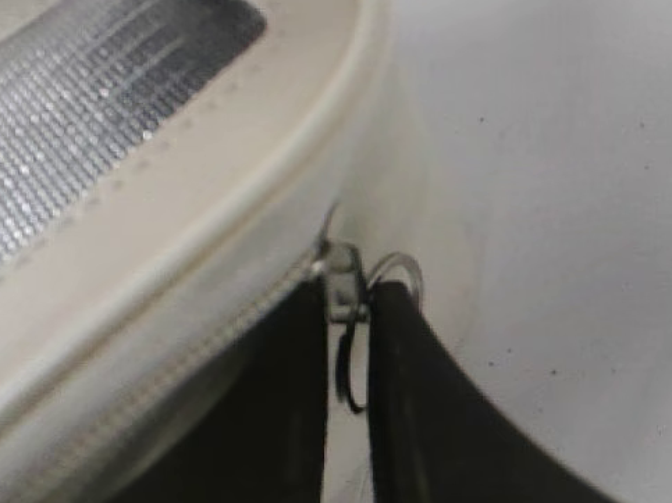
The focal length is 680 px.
- Does the gap between the lens and the zipper at (176, 363) exceed 0.046 m? Yes or no?
- Yes.
- Need depth of the surface at (203, 300) from the camera. (Unit: metres) Use a full sentence.
- The camera is separated from the surface at (203, 300) by 0.074 m.
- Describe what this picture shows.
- Dark gripper fingers are at the metal zipper pull of a cream-coloured case or bag that rests on a pale, speckled surface.
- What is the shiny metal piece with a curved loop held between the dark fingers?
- a zipper pull
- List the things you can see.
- cream case with a mesh panel, zipper, dark gripper fingers, pale speckled surface
